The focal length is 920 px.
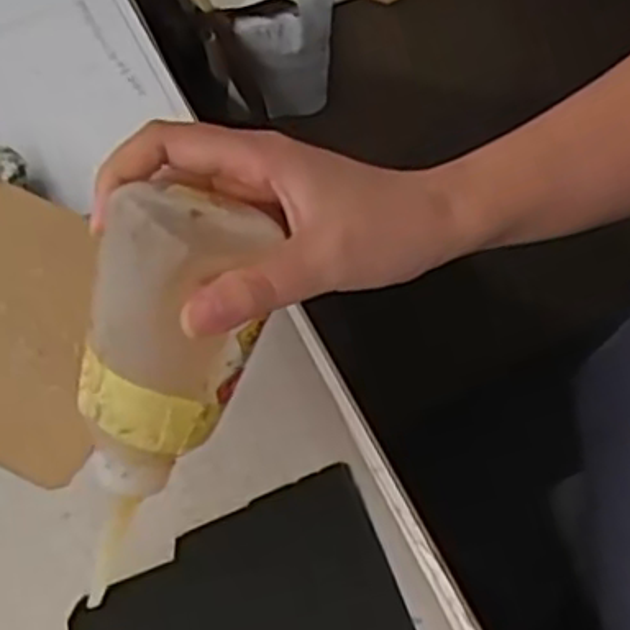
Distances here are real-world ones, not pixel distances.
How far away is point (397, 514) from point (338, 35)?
1.177 ft

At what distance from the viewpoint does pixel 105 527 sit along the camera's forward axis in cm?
41.0

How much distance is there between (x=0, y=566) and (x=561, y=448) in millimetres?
352

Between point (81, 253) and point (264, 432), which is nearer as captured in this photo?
point (264, 432)

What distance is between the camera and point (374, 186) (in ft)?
1.190

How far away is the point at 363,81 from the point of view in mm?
662

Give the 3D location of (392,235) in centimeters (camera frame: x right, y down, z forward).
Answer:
(3.0, -3.1, 34.9)

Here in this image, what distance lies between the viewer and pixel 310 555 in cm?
39.6

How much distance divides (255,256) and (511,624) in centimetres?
28.0

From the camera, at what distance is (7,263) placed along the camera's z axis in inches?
18.88

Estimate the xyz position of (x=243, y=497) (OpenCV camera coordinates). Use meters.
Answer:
(-0.031, 0.079, 0.407)

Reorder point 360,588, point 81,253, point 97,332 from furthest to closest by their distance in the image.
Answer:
point 81,253, point 360,588, point 97,332

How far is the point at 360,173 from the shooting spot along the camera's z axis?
1.201 ft

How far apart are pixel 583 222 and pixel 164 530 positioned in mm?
231

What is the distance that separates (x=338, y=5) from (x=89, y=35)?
163 mm

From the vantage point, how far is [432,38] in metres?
0.651

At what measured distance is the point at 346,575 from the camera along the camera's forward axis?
0.389m

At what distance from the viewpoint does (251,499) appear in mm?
407

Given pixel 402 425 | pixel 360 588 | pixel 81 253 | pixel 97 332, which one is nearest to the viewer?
pixel 97 332

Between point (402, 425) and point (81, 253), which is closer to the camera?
point (81, 253)

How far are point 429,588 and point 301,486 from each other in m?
0.069

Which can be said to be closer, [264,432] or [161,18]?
[264,432]

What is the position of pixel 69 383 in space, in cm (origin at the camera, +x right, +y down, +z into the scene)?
(-11.7, 3.2, 44.9)
